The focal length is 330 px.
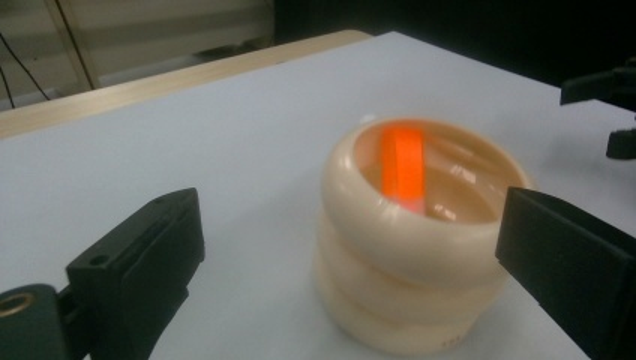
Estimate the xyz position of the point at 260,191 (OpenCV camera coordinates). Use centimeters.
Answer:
(-4.8, 0.9, 26.8)

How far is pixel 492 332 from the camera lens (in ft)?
0.64

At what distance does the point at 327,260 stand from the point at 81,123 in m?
0.30

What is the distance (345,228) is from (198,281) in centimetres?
11.7

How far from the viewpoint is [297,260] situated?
8.73 inches

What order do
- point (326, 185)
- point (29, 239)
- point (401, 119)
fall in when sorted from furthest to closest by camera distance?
point (29, 239)
point (401, 119)
point (326, 185)

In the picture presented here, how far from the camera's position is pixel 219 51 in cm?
192.0

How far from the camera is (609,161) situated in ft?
1.14

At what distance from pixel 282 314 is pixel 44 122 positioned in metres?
0.35

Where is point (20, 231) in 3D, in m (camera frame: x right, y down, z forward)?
(-0.202, 0.035, 0.219)

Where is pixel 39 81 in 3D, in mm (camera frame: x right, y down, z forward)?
(-986, -350, 1144)

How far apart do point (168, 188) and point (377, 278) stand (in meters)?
0.19

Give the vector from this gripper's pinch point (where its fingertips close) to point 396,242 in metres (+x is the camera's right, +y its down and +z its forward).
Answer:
(0.020, 0.016, 0.010)

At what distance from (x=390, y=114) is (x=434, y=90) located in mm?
103

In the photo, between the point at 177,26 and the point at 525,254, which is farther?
the point at 177,26

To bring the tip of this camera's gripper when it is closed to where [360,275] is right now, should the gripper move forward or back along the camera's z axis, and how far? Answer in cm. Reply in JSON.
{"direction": "forward", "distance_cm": 3.5}

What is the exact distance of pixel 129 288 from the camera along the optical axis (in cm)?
6.0

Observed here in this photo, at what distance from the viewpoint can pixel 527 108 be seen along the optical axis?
1.399 feet

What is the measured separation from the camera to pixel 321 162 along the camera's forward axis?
0.30 meters

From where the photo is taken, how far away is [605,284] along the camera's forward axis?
0.06 metres

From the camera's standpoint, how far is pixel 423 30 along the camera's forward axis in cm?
99.1

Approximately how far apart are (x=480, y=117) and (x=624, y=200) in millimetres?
160

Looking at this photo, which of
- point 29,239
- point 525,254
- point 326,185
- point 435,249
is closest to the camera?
point 525,254

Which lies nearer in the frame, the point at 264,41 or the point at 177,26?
the point at 177,26

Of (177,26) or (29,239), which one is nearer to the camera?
(29,239)

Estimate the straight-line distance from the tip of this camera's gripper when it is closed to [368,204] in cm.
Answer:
2.0

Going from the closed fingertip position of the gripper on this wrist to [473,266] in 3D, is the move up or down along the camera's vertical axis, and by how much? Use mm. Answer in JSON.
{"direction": "down", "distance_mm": 25}
